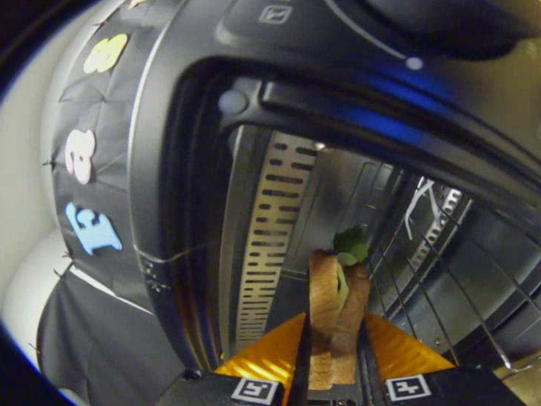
point-to-point distance the surface at (389, 372)–the surface at (289, 386)	0.04 m.
nearer of the surface at (274, 363) and the surface at (389, 372)	The surface at (389, 372).
the surface at (412, 357) depth	0.07 m.
